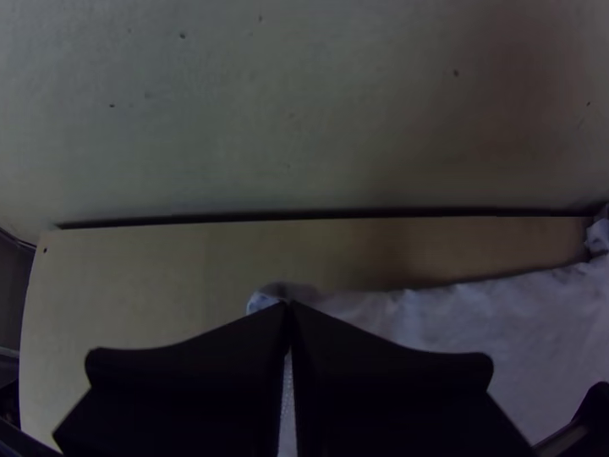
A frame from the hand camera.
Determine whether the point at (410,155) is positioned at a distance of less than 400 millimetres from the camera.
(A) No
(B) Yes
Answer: B
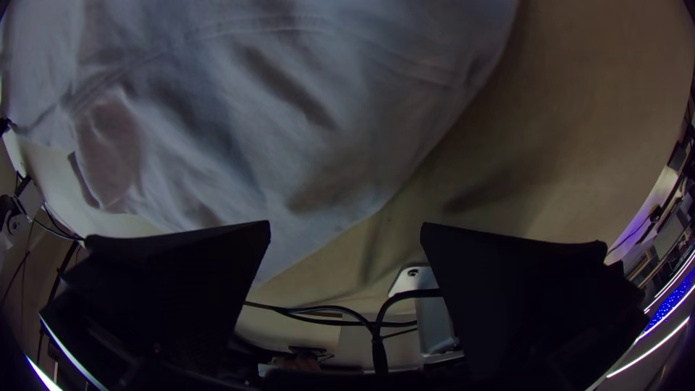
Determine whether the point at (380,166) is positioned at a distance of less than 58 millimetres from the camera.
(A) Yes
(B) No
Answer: B
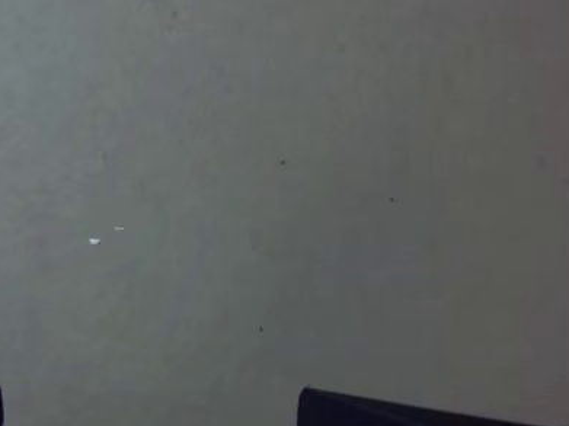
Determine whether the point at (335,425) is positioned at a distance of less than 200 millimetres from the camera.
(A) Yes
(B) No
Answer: A
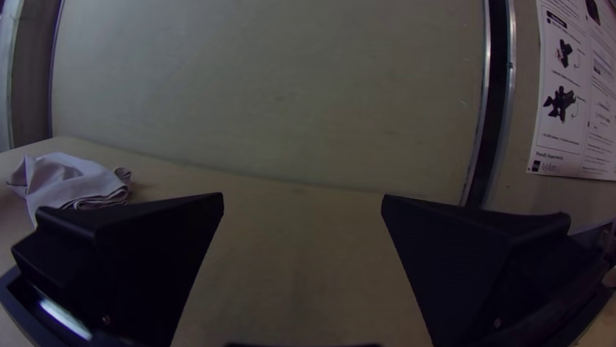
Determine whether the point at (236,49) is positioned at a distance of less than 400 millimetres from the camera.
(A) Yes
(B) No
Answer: B
